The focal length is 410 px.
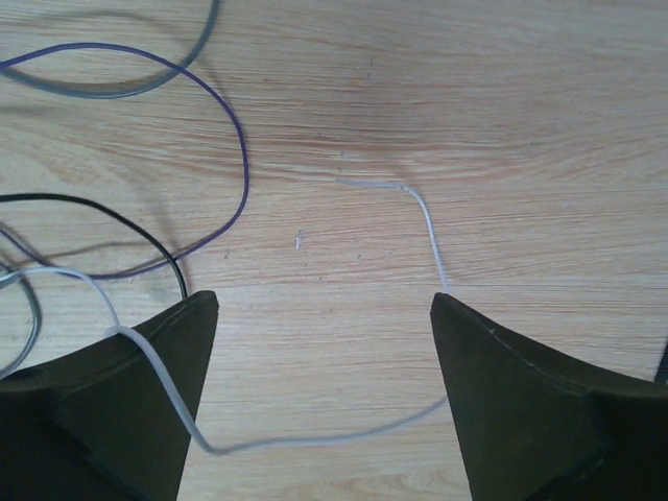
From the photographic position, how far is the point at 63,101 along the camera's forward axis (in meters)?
0.17

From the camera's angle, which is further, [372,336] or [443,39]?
[372,336]

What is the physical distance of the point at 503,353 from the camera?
0.09m

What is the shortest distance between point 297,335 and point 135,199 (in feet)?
0.35

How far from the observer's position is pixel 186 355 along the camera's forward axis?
0.380ft

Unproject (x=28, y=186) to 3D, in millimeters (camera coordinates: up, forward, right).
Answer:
(29, 177, -139)

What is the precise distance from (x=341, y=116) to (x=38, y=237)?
15.1 centimetres

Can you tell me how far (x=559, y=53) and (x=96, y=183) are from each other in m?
0.22

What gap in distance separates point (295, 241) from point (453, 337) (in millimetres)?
101

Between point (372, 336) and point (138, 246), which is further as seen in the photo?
point (372, 336)

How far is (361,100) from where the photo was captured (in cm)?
18.4

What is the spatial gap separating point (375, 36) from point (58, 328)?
20.7 cm

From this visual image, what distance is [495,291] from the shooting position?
23.1 centimetres

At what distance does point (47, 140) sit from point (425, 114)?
16.7 centimetres

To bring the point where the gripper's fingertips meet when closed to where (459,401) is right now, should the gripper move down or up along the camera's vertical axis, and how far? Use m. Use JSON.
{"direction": "down", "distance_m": 0.026}

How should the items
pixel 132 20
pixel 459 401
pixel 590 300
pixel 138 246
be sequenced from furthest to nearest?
pixel 590 300 > pixel 138 246 > pixel 132 20 > pixel 459 401

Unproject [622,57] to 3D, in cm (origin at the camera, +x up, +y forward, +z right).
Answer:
(9.3, 19.4, 13.4)

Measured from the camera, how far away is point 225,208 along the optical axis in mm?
193

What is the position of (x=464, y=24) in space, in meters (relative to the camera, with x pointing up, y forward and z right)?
(0.101, 0.179, 0.054)

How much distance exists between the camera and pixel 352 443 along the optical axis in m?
0.26

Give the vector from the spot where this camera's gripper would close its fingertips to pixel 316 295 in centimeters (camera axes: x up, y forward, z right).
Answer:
(-0.5, 6.7, -0.7)

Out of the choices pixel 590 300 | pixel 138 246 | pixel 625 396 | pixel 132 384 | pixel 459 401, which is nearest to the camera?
pixel 625 396

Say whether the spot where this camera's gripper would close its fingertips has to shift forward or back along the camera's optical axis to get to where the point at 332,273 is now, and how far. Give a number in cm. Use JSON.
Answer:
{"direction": "forward", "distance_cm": 6.4}

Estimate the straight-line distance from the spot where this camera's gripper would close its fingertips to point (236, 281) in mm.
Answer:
75

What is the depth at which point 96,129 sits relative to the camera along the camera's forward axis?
0.568ft

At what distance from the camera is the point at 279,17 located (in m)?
0.17

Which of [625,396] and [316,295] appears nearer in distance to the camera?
[625,396]
